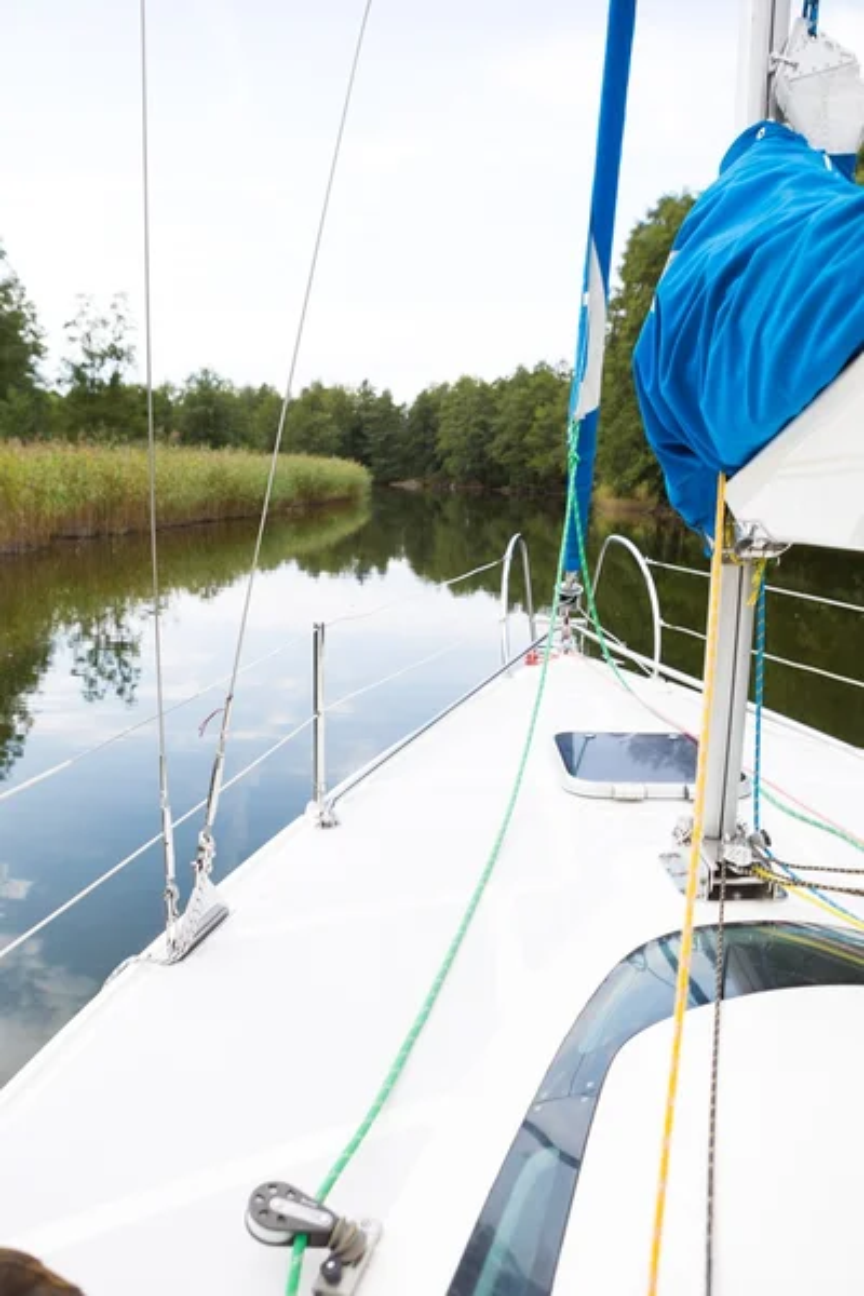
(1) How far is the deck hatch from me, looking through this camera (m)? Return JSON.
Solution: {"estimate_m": 2.99}
